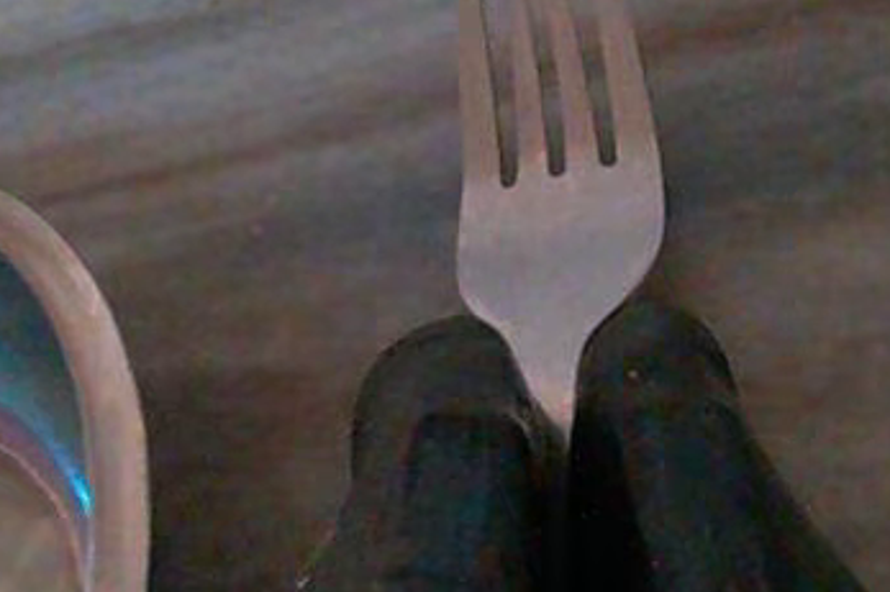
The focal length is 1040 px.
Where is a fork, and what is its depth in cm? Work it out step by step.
Location: (565, 185)
Edges: (464, 150), (656, 149)
Span in the image = √((656 - 464)² + (150 - 149)²) = 192 px
Real span ≈ 2.2 cm
Distance from the camera = focal length · real span / span in the image = 1040 · 2.2 / 192 = 11.9 cm
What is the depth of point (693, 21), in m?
0.12
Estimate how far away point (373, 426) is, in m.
0.08
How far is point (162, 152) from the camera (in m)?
0.14
